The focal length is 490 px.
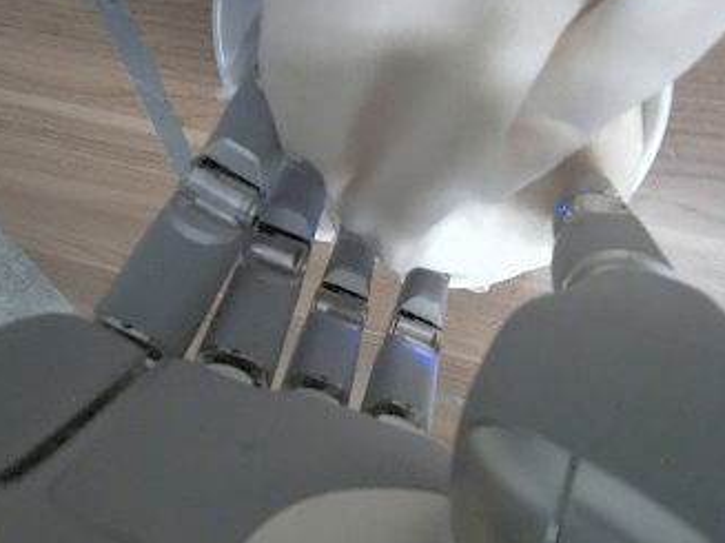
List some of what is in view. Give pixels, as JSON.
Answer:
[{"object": "bunched white cloth", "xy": [466, 34]}]

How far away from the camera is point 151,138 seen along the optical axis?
289 millimetres

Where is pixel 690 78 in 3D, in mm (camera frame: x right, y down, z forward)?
(123, -67, 175)

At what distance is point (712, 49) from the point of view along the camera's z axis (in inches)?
6.54

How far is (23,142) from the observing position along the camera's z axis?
328mm

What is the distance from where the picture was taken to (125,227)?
36.9 cm

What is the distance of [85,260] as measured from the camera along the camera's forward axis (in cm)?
42.6

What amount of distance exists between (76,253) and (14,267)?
9.1 centimetres

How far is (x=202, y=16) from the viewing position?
8.63 inches

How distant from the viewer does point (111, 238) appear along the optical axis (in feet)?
1.269

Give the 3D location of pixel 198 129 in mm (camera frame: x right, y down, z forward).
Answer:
(-86, -70, 273)

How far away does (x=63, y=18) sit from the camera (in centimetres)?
24.4

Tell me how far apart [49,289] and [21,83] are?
25.4 centimetres
